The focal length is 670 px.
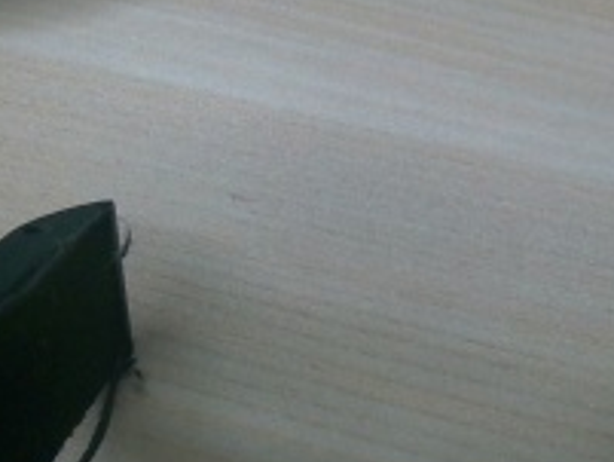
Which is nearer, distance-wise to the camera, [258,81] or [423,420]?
[423,420]

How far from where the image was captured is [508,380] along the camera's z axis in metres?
0.123

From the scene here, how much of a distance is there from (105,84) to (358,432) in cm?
9.8

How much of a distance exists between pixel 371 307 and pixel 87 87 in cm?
8.5

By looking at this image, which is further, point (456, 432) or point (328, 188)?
point (328, 188)

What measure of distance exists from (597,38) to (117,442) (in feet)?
0.447

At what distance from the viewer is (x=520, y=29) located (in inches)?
6.09

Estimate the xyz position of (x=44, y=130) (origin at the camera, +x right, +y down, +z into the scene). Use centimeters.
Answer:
(-5.9, -2.3, 15.5)

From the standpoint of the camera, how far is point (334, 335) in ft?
0.426

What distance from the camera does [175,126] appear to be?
153 millimetres

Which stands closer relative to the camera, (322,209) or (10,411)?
(10,411)

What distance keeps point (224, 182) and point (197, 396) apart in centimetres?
4.5

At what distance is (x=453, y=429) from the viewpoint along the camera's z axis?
0.396 ft

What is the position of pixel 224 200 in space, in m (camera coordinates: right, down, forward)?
(-0.017, -0.007, 0.144)

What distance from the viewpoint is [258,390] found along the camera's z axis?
0.418 ft

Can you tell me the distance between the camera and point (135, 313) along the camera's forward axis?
0.443 ft

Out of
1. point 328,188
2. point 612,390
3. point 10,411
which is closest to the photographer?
point 10,411

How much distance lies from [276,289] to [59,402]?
6.0 cm

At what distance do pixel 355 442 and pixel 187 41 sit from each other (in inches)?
3.94

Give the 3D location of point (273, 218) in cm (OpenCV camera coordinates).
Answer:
(-0.7, -0.3, 14.1)

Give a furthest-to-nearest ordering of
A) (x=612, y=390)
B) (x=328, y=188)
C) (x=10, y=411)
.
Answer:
(x=328, y=188) > (x=612, y=390) > (x=10, y=411)

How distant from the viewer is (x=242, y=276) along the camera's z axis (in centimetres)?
13.7

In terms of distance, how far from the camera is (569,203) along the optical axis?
0.445ft
